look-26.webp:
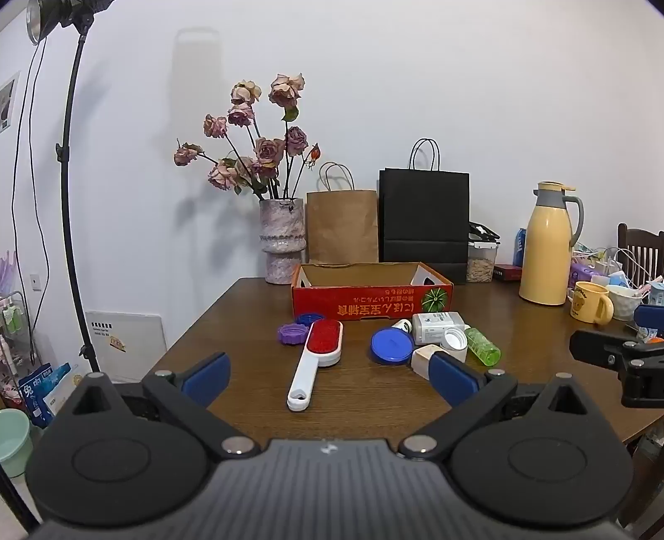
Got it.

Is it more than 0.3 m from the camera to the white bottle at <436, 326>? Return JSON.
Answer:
{"value": true}
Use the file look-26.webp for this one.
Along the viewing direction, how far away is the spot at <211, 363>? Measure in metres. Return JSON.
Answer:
{"value_m": 0.117}
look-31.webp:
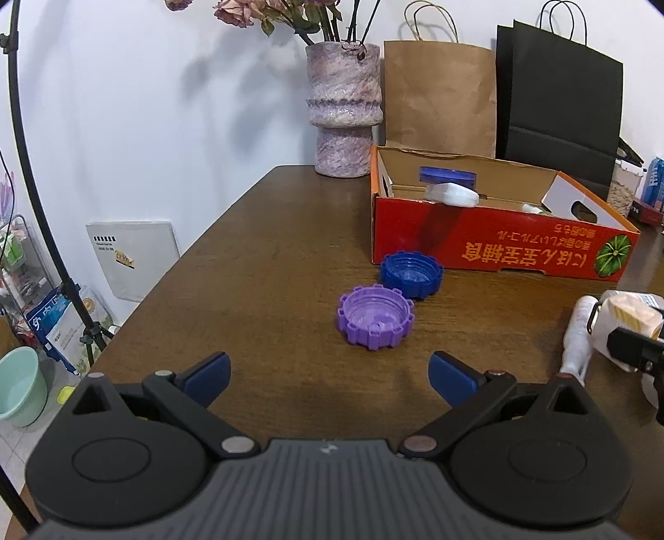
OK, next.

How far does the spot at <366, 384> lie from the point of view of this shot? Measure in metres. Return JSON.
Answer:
{"value_m": 0.187}
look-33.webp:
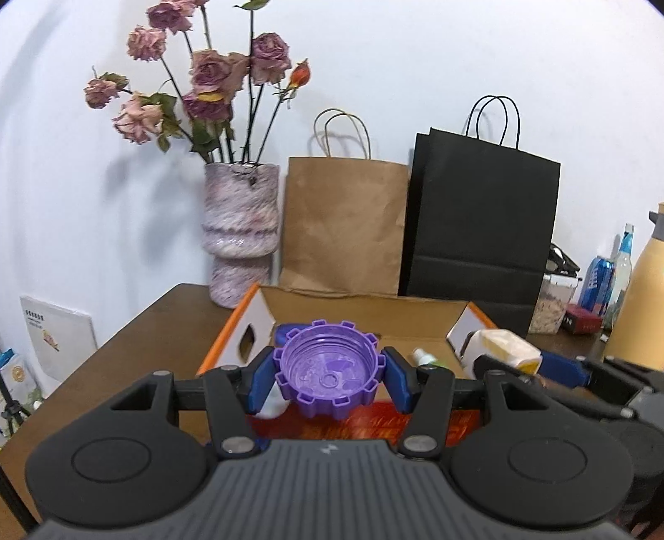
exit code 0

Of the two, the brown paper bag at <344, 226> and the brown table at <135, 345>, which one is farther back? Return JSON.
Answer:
{"value": "brown paper bag"}
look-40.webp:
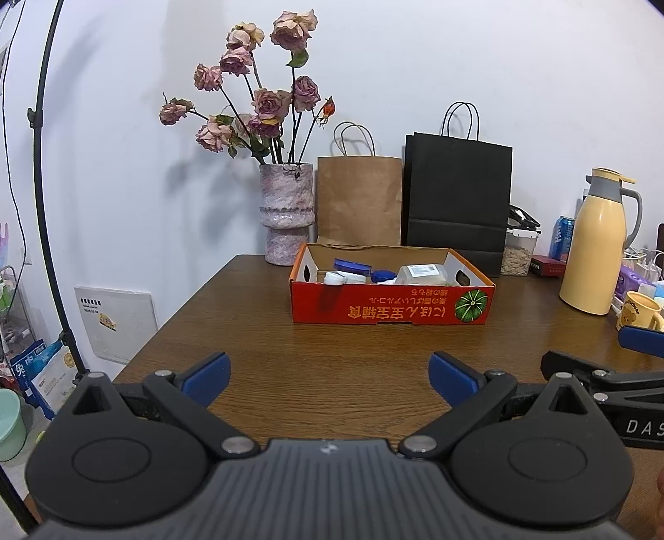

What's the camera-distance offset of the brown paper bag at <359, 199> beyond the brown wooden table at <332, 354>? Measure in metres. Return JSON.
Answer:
{"value_m": 0.318}
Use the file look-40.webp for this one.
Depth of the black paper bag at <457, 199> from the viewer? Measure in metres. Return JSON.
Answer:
{"value_m": 0.659}
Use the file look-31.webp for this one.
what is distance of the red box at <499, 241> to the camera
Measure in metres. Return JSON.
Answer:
{"value_m": 0.261}
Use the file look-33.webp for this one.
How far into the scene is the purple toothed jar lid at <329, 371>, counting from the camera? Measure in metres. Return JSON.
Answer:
{"value_m": 0.145}
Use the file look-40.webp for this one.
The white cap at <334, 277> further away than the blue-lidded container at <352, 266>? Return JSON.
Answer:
{"value": false}
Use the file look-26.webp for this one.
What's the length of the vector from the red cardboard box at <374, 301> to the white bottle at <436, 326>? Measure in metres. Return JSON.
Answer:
{"value_m": 0.153}
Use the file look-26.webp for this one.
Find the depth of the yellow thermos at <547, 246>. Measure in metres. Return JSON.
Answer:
{"value_m": 0.633}
